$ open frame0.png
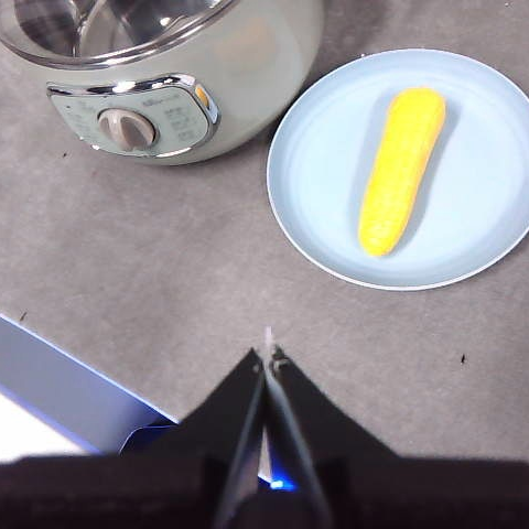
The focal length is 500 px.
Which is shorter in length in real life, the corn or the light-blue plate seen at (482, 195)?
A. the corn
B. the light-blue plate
A.
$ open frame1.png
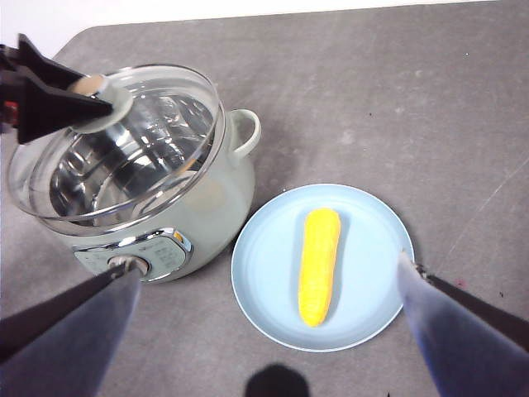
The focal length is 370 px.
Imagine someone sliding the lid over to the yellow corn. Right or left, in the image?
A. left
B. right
B.
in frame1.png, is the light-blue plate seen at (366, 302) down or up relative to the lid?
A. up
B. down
B.
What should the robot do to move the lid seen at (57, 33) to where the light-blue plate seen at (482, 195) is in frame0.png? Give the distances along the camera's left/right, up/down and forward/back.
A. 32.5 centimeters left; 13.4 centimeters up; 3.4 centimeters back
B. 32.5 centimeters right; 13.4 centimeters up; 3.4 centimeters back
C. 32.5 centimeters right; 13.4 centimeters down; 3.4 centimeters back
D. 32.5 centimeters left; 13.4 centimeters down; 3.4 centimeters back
C.
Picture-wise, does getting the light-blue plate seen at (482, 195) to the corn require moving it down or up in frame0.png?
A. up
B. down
A.
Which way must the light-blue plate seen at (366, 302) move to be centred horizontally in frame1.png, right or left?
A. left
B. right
A.
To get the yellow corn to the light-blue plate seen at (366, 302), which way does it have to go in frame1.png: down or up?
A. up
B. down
B.
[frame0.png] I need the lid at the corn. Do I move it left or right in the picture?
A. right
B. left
A.
